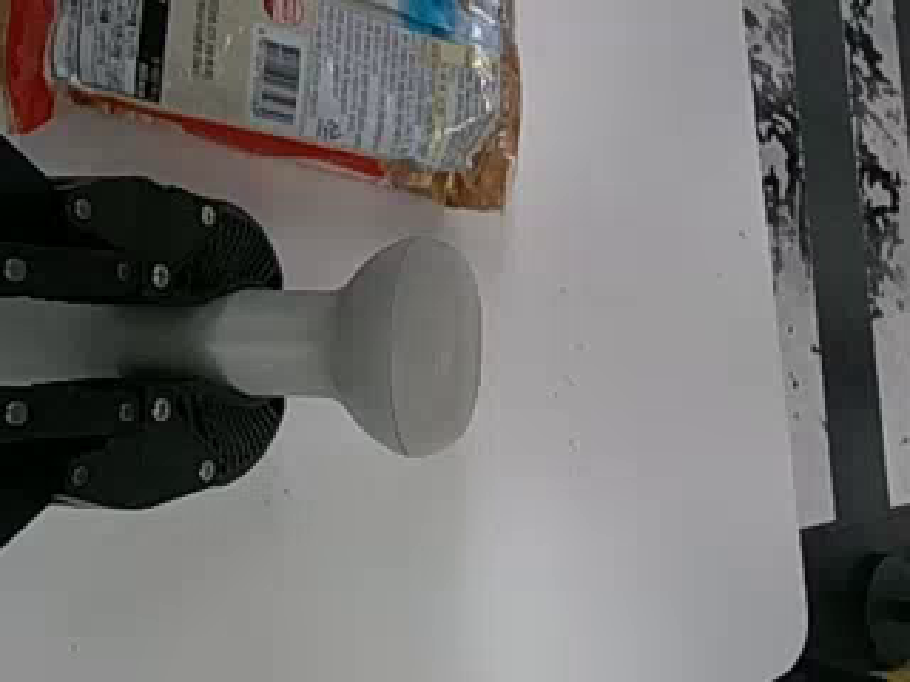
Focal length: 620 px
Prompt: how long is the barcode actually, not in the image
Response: 3 cm.

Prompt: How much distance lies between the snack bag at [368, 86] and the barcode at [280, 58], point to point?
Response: Just about 4 cm.

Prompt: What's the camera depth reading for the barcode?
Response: Approximately 24 cm.

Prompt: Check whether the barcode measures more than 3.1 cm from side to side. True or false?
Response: False.

